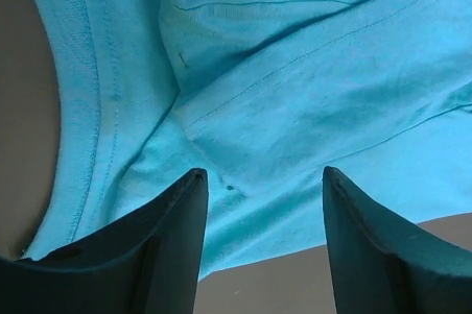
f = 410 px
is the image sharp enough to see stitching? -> Yes, the stitch lines along the seams are visible.
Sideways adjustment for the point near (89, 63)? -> 6.6cm left
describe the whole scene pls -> A bunched-up turquoise piece of fabric with visible stitched seams lies on a plain brownish-grey surface. Two dark gripper fingers reach in from the bottom edge, with a gap between them.
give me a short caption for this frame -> A robot gripper's two dark fingers over a rumpled turquoise garment or cloth.
